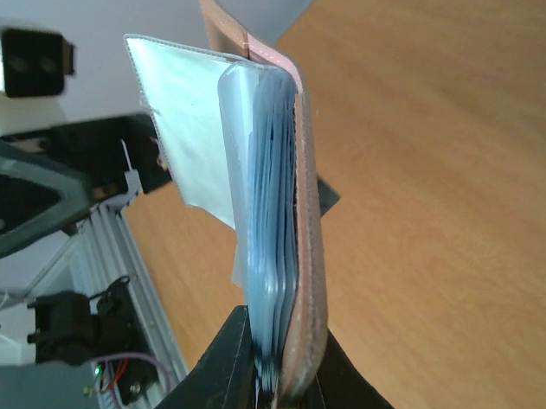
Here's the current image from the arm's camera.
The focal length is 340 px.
Operator: Relative to the camera, is the point at (x=209, y=245) nearer than the point at (x=17, y=153)? (yes/no)
Robot: No
Operator: Would you say the point at (x=267, y=361) is behind the point at (x=106, y=110), depth-wise, from the camera's view? (yes/no)
Robot: No
Operator: Give me the range from the camera to the point at (x=167, y=287).
Robot: It's about 55.4 cm away.
Operator: Range to the point at (x=423, y=347)?
Robot: 34.3 cm, roughly.
Operator: If I'm looking through this camera, how far away is the point at (x=375, y=69)?
Robot: About 49.8 cm.
Operator: If you measured straight from the point at (x=375, y=69) to the point at (x=423, y=347) with a ruler, what would you get?
Robot: Approximately 37.7 cm.
